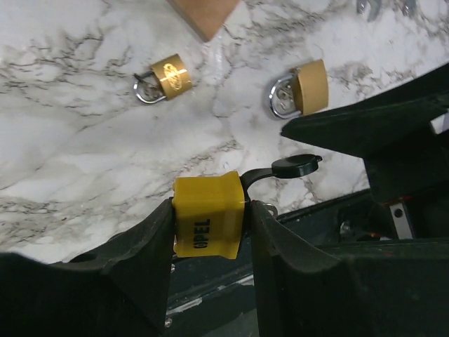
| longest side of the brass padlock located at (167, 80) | 0.056 m |
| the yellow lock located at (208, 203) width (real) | 0.032 m |
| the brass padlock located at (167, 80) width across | 0.035 m |
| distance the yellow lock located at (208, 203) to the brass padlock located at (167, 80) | 0.178 m |
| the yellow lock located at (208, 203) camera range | 0.131 m |
